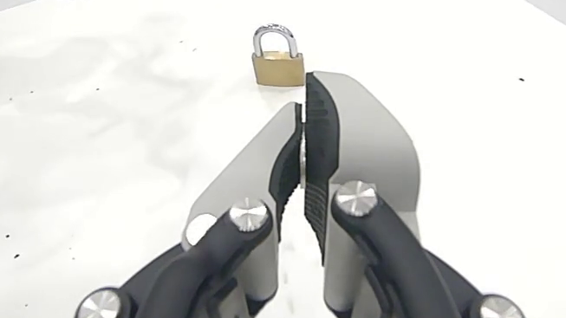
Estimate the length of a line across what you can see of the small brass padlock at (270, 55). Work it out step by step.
True span ≈ 4.5 cm
Edge pixels: (251, 55), (302, 55)
Apparent span = 302 - 251 = 51 px
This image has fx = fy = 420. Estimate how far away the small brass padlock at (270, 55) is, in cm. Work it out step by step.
Distance from the camera = focal length · true span / apparent span = 420 · 4.5 / 51 = 37.1 cm
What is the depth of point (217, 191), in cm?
9.4
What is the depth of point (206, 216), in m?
0.087
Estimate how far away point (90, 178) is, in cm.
32.4
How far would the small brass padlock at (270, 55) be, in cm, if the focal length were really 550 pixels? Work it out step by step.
Distance from the camera = focal length · true span / apparent span = 550 · 4.5 / 51 = 48.5 cm
